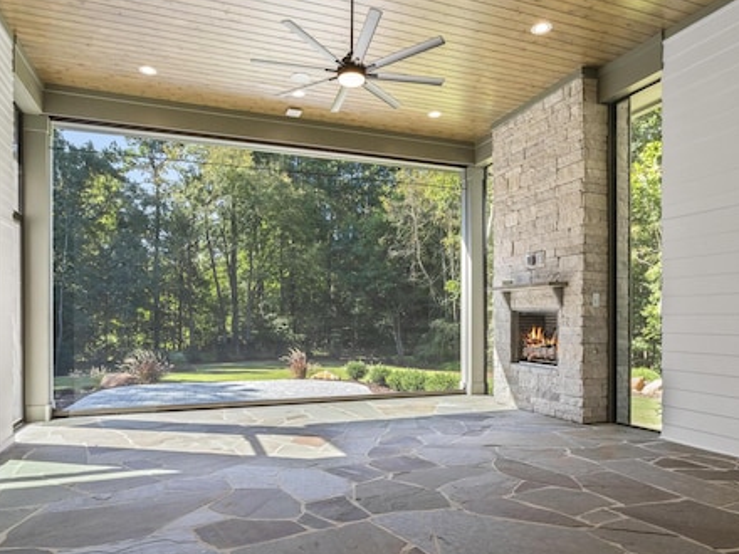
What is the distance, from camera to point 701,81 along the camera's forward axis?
15.2 feet

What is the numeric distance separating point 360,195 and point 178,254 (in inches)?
104

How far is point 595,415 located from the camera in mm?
5439

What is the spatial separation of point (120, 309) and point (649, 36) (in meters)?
6.14

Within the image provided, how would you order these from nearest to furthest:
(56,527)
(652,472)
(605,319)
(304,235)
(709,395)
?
1. (56,527)
2. (652,472)
3. (709,395)
4. (605,319)
5. (304,235)

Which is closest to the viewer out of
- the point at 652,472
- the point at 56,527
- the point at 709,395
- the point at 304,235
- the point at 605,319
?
the point at 56,527

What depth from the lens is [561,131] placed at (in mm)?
5843

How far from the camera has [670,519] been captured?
2832 mm

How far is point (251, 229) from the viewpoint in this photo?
7.09 metres

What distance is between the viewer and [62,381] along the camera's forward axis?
5.80 metres

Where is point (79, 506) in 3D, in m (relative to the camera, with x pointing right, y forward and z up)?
(-1.69, 3.01, -1.33)

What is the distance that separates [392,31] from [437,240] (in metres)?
3.63

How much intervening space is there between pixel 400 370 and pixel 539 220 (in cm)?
292

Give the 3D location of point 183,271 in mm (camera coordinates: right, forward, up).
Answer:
(-2311, 6627, 63)

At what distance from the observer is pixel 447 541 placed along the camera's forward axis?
255 centimetres

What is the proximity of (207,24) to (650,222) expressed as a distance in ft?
15.1

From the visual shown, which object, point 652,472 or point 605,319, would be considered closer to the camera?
point 652,472

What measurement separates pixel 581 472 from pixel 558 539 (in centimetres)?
128

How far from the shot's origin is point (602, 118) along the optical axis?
568cm

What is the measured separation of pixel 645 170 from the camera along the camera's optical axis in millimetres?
5624

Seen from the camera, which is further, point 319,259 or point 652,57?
point 319,259

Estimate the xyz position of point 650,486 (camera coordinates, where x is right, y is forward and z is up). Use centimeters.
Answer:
(180, 342, -135)

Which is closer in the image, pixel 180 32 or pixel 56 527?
pixel 56 527
